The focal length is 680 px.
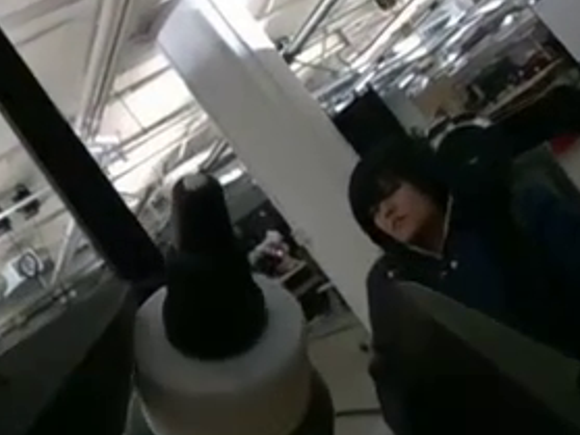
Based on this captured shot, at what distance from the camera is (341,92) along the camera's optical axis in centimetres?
522.0

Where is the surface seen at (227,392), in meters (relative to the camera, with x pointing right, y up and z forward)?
(-0.009, -0.024, 0.094)

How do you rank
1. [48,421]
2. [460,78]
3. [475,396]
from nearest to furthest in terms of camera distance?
1. [48,421]
2. [475,396]
3. [460,78]

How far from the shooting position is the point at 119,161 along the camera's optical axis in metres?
4.613

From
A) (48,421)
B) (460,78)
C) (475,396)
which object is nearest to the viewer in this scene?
(48,421)

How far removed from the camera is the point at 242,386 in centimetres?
9.5

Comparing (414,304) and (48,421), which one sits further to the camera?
(414,304)

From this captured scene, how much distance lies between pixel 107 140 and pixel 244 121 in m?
1.251

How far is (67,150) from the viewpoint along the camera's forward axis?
0.518 metres

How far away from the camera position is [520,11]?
5.075 m

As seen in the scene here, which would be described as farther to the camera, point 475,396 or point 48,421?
point 475,396

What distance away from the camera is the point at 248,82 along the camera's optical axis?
3.653 metres

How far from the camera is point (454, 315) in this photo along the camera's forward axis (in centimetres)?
9.4

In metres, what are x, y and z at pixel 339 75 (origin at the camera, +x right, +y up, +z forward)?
(0.365, 1.086, 5.204)

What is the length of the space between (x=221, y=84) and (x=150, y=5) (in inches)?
25.35

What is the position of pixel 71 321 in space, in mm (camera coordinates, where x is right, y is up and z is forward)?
(-29, -14, 86)

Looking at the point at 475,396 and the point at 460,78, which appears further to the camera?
the point at 460,78

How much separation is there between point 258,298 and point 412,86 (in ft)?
17.309

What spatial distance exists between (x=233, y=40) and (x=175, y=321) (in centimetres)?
369.5

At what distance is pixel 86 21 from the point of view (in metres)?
3.444

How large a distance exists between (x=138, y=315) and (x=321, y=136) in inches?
139.62

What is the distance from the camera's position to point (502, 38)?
510.9 centimetres
